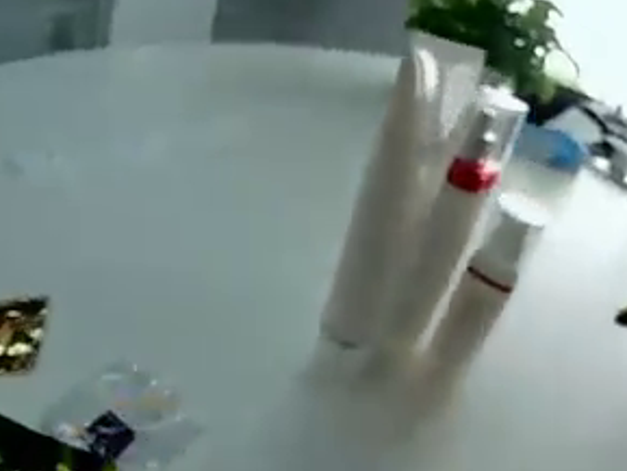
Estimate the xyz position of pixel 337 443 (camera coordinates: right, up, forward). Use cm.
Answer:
(1.1, -10.5, 21.7)

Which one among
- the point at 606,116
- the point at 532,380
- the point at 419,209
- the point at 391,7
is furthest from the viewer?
the point at 391,7

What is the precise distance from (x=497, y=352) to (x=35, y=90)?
2.397 feet

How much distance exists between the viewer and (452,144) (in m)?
0.202

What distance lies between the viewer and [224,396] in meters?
0.229

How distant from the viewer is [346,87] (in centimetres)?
90.3

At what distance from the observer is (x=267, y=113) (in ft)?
2.121

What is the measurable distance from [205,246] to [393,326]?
0.154 meters

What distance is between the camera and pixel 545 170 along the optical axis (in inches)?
30.53

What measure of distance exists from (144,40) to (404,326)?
2.740 metres

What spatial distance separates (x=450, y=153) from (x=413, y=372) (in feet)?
0.464

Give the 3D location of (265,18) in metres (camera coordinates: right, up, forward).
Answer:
(-0.357, 1.546, 2.996)

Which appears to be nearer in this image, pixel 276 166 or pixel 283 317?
pixel 283 317

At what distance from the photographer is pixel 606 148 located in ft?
3.344

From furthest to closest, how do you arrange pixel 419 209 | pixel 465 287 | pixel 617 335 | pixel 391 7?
1. pixel 391 7
2. pixel 617 335
3. pixel 465 287
4. pixel 419 209

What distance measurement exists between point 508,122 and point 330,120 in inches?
18.67

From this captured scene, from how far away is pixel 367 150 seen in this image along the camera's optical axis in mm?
597

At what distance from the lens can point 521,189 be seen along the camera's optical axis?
0.628 meters

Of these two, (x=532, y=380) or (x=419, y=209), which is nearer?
(x=419, y=209)

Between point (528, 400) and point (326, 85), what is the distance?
73.8cm

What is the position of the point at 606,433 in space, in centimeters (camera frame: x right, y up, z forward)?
(20.4, -13.1, 25.1)

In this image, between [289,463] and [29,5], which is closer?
[289,463]

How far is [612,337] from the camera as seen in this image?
1.161ft
